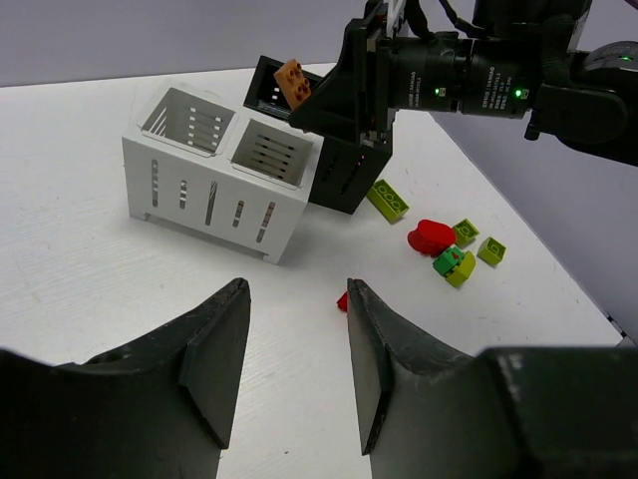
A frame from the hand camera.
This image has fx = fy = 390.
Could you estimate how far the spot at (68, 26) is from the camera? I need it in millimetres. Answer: Roughly 493 millimetres.
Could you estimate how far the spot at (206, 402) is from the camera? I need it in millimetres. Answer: Roughly 97 millimetres.
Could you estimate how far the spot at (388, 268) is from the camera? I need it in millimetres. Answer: Roughly 551 millimetres.
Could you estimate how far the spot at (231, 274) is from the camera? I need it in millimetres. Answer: Roughly 472 millimetres.
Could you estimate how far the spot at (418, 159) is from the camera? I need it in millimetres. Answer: Roughly 706 millimetres.
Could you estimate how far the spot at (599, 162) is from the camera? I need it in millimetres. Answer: Roughly 627 millimetres.
